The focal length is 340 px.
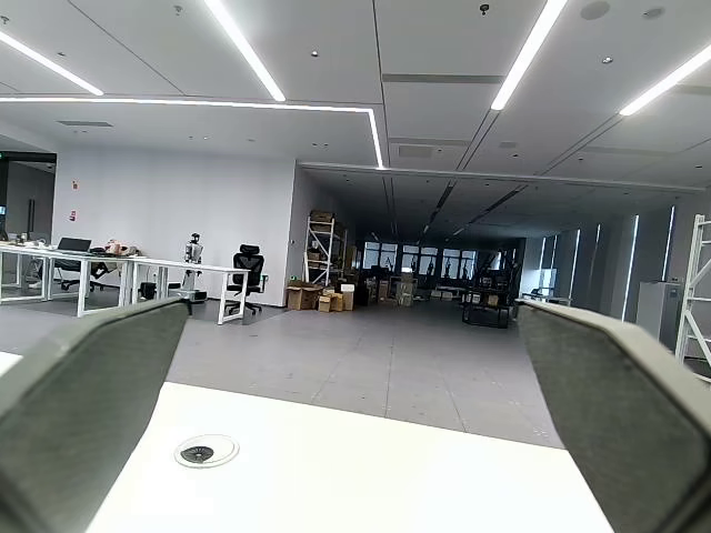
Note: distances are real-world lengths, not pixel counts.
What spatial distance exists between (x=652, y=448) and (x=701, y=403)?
0.035 ft

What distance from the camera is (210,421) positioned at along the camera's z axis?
1.248ft

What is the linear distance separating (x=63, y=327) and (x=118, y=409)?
0.76 inches

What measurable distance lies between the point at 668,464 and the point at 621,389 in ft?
0.041

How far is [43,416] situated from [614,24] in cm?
284.8

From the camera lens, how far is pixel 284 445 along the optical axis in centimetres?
34.7

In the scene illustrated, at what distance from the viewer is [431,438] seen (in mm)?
388

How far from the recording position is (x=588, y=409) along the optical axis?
0.068 metres

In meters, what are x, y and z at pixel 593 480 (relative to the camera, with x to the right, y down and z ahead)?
(0.048, 0.039, 0.068)

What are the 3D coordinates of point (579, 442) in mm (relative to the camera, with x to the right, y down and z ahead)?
(48, 34, 72)

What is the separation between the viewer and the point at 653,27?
1.863 meters

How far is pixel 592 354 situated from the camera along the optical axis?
0.214 ft

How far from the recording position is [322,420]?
1.339ft

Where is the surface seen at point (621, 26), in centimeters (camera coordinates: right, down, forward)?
(153.9, -149.5, 190.0)

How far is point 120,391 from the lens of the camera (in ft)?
0.220

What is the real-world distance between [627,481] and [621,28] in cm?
283.5

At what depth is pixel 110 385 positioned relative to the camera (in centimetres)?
6.4

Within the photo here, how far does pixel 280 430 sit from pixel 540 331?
353 millimetres
